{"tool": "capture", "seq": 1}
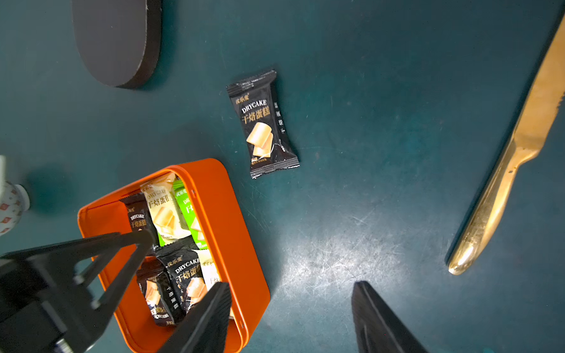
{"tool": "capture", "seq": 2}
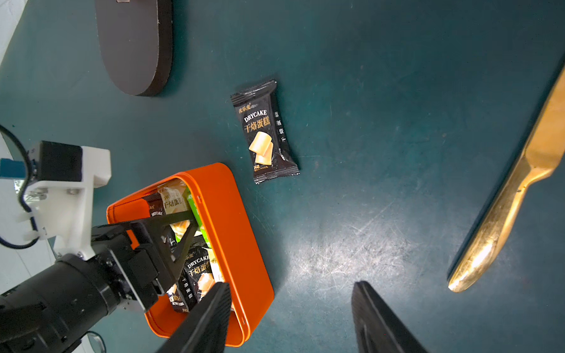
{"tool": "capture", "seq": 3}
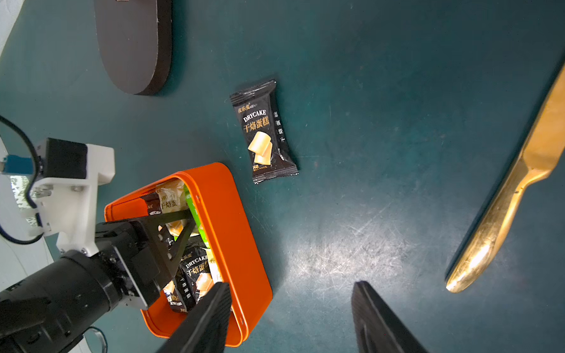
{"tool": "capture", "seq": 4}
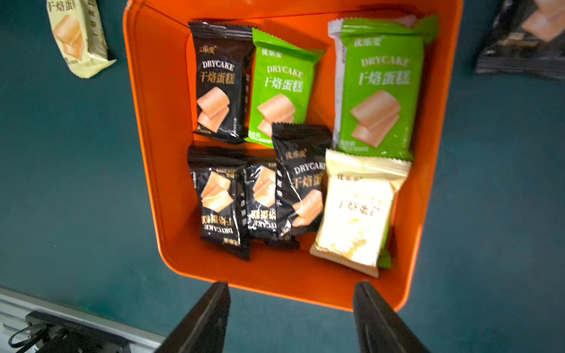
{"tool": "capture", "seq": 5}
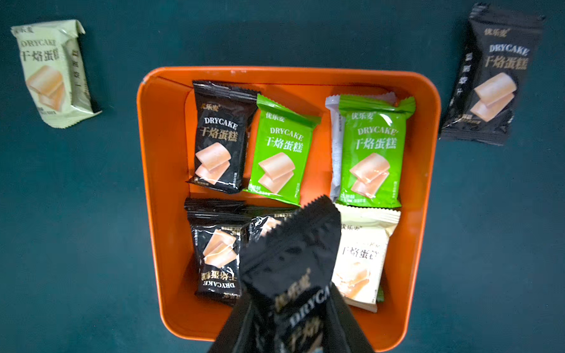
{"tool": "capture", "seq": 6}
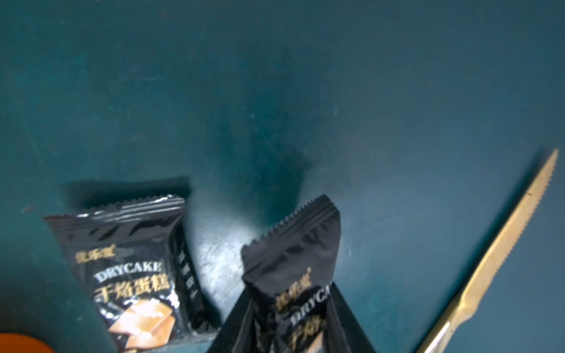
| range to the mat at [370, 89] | 4 inches |
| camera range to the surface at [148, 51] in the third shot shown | 10 inches |
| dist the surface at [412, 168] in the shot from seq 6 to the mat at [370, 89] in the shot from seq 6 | 2 inches |
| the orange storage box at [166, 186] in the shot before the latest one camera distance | 6 inches |
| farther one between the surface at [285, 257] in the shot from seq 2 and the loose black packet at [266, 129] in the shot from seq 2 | The surface at [285, 257] in the shot from seq 2 |
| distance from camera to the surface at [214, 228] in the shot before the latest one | 7 inches |
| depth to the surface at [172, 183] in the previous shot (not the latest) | 7 inches |
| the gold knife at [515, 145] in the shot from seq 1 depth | 6 inches |
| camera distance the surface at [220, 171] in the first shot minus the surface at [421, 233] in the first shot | 2 inches |
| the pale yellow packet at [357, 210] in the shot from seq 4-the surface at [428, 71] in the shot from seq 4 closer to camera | The surface at [428, 71] in the shot from seq 4 |
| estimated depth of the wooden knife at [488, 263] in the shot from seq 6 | 6 inches |
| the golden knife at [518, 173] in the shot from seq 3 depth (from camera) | 6 inches |
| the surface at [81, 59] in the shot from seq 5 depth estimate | 7 inches |
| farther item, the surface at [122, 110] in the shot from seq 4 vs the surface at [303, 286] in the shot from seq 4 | The surface at [122, 110] in the shot from seq 4 |
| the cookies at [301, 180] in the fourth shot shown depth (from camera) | 6 inches |
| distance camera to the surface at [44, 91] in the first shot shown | 13 inches |
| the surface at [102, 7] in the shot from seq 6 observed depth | 3 inches |
